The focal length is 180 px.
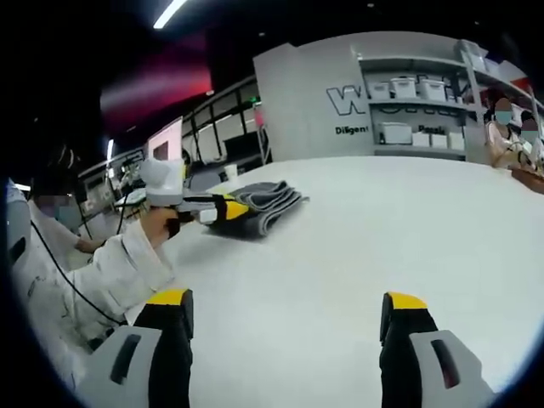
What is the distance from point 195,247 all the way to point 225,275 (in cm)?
13.6

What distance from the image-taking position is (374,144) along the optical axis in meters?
1.88

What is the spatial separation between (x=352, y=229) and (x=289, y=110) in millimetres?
2818

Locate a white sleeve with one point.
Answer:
(110, 272)

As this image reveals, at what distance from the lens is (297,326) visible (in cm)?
15.6

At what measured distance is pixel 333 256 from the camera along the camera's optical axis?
0.818 ft

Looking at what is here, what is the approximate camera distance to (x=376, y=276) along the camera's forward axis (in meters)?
0.19

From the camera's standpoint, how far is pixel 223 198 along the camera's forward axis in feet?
1.05

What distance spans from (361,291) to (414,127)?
2.74m

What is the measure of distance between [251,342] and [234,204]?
0.23 meters

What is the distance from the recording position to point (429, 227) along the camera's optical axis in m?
0.24

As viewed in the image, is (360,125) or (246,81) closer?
(360,125)

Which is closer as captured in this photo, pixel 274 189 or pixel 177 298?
pixel 177 298

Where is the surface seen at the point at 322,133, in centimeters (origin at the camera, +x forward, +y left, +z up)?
(256.9, -62.5, 122.4)

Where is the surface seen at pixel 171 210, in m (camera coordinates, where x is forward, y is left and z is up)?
(0.244, 0.173, 0.002)

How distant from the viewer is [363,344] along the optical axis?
0.389 feet

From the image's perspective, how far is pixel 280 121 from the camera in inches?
106.64

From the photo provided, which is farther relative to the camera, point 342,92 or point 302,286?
point 342,92
